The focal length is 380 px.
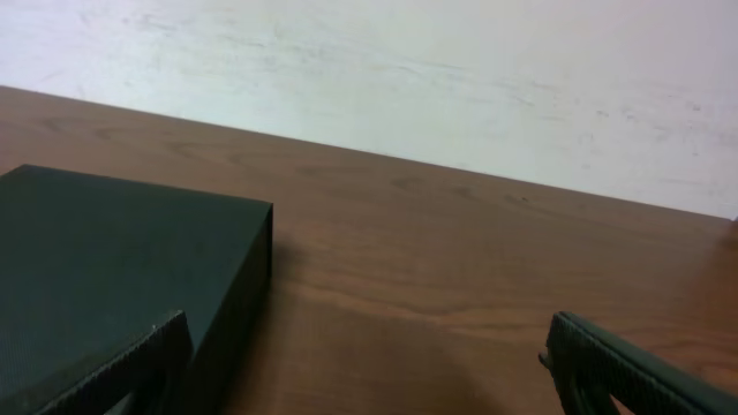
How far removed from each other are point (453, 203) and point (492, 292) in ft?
0.55

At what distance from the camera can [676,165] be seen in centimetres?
56.9

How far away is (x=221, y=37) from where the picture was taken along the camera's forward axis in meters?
0.55

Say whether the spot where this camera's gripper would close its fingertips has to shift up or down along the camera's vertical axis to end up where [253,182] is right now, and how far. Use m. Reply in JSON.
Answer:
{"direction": "up", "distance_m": 0.065}

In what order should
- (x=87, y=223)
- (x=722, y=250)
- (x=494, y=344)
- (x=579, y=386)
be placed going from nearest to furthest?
(x=579, y=386), (x=87, y=223), (x=494, y=344), (x=722, y=250)

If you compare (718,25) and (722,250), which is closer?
(718,25)

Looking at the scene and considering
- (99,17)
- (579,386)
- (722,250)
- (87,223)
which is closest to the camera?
(579,386)

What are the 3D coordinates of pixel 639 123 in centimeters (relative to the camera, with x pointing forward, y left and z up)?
(54.5, -40.3, 12.1)

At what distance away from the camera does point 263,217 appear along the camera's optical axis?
0.949 feet

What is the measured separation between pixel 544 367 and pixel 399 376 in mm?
124

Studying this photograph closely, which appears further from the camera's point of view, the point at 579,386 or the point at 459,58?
the point at 459,58

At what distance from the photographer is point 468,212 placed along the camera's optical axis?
0.50 m

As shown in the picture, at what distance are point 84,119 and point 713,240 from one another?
95.3cm

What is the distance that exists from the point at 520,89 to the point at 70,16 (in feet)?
2.23

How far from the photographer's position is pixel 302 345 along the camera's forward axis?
28.8cm

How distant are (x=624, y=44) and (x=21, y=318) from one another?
0.66m

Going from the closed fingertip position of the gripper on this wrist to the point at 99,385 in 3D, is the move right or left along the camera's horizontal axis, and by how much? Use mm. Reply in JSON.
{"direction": "left", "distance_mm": 46}

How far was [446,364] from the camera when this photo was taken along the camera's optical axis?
11.49 inches

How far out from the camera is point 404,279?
0.37 m

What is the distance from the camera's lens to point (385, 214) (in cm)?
46.6

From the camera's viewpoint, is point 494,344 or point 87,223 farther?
point 494,344

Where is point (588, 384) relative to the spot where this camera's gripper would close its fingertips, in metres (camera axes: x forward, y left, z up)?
(-0.013, -0.049, -0.004)

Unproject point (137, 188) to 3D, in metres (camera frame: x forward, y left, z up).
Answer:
(0.292, 0.179, 0.014)

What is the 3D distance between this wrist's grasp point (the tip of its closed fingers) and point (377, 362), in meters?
0.21

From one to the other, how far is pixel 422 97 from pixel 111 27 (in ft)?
1.58

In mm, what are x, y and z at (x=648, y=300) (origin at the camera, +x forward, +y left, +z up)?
(396, -303, -101)

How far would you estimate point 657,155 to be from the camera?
0.56 metres
